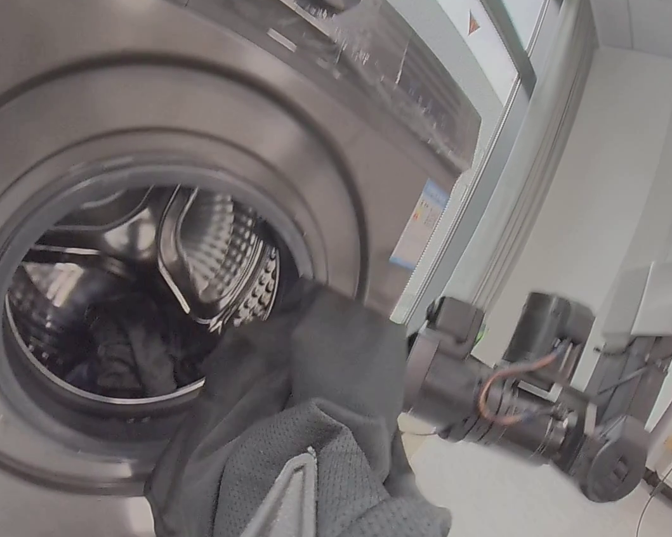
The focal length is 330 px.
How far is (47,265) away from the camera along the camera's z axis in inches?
15.43

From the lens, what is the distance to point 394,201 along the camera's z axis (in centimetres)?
35.5

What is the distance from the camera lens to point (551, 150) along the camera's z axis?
1948 millimetres

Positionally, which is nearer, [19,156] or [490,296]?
[19,156]

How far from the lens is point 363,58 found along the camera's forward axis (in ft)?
0.81

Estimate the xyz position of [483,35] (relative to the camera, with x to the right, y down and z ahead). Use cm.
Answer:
(79.3, -124.0, 146.3)

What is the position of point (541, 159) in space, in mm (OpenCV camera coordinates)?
(1314, -702, 1871)

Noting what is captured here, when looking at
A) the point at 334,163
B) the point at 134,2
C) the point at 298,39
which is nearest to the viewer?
the point at 134,2

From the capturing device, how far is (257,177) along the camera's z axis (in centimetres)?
25.6

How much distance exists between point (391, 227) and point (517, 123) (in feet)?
6.58

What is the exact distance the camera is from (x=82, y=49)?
0.456 feet

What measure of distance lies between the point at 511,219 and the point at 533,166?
0.36 m

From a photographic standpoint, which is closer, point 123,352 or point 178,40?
point 178,40

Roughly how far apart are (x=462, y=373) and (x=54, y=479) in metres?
0.40

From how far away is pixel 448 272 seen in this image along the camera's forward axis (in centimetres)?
196.7

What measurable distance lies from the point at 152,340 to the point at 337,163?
32.2cm

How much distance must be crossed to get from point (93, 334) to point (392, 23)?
479mm

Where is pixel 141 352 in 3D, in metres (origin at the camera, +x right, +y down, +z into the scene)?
(-0.243, 0.104, 0.363)

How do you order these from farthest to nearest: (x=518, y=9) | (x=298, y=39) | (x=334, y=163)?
1. (x=518, y=9)
2. (x=334, y=163)
3. (x=298, y=39)

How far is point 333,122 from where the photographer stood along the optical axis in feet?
0.88

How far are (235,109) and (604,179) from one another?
107.42 inches

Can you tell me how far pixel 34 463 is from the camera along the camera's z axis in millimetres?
209
